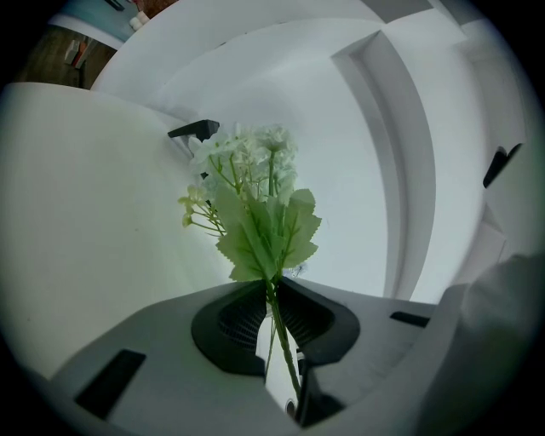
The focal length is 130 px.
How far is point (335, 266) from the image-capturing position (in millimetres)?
580

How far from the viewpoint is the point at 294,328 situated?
75mm

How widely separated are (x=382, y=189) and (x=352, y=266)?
1.352 ft

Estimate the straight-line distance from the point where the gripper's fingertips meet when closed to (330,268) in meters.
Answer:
0.59

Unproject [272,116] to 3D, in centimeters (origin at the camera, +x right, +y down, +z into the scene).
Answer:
(0.1, -31.8, 34.9)

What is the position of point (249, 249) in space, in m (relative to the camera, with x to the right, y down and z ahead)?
(-0.017, 0.025, 0.095)

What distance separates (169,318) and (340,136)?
0.54 metres

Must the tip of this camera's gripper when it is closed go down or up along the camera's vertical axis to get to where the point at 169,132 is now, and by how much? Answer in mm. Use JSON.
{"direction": "up", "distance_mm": 250}

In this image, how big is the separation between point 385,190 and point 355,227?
212 mm

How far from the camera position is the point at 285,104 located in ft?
1.10

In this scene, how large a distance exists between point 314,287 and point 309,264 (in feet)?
1.76

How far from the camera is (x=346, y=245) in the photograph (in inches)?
21.04

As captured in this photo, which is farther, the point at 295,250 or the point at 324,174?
the point at 324,174

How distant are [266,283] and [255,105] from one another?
1.561 ft

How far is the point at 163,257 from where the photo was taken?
0.14 metres

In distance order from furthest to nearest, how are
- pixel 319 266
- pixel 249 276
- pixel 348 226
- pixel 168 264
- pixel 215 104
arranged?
1. pixel 319 266
2. pixel 348 226
3. pixel 215 104
4. pixel 168 264
5. pixel 249 276

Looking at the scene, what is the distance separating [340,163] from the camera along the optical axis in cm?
40.6

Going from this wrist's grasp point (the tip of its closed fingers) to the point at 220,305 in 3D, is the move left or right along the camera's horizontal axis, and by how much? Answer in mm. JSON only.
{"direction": "left", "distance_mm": 35}

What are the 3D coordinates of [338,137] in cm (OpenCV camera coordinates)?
(22.9, -27.0, 37.3)

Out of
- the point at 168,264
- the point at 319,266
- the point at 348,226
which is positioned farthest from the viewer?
the point at 319,266

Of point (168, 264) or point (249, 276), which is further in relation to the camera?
point (168, 264)

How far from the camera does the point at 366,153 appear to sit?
39.0 centimetres

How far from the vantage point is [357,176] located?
423mm

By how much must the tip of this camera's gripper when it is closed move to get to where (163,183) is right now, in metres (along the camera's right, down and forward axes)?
(-0.197, -0.111, 0.073)

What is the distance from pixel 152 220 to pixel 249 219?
6.17 inches

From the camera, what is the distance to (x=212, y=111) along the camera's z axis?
331 mm

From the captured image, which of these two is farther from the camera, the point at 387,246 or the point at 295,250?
the point at 387,246
